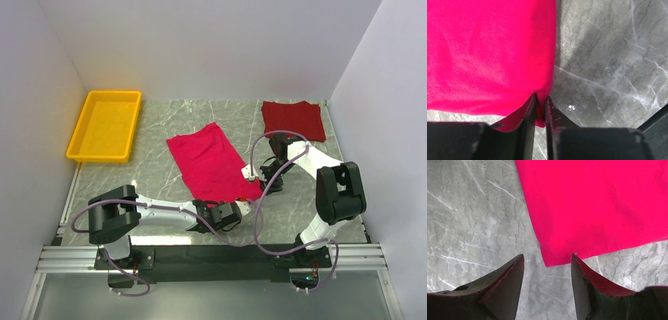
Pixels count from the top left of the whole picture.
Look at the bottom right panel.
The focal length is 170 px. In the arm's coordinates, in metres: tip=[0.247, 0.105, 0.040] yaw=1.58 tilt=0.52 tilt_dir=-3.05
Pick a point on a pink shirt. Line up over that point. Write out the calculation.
Pink shirt: pixel (604, 192)
Spot straight below the gripper: (548, 248)
Error right in the picture ~ 0.051 m
Error up in the picture ~ 0.057 m
Picture right, in the arm's axes = (cos(yaw), sin(yaw)) = (cos(1.58), sin(1.58)) = (-0.009, 1.000)
Picture up, in the arm's axes = (-sin(yaw), cos(yaw)) = (-1.000, -0.009)
Move = error right * picture right + error up * picture up = 0.051 * (-0.009, 1.000) + 0.057 * (-1.000, -0.009) = (-0.057, 0.050) m
Goal = tip + move = (0.247, 0.105) + (-0.057, 0.050) = (0.190, 0.155) m
Length of the move = sqrt((-0.057)**2 + 0.050**2) = 0.076 m
Lined up before moving (within 0.02 m)? 0.076 >= 0.02, so no
